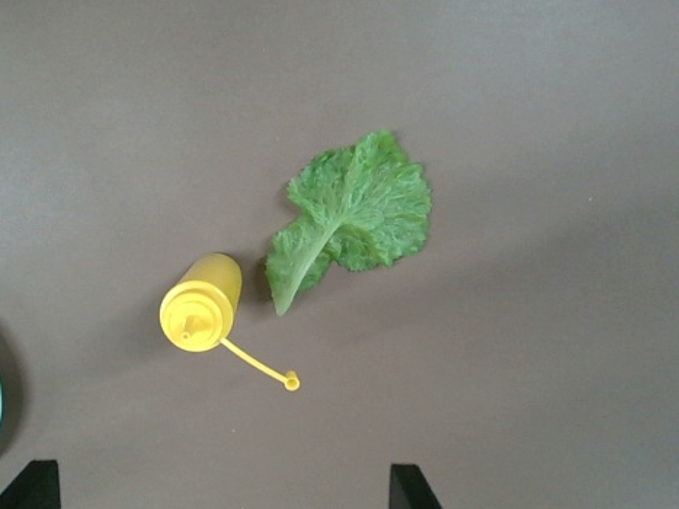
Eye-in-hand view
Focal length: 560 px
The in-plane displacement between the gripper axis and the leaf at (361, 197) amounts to 93 mm right and 87 mm up.
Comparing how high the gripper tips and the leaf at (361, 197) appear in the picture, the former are lower.
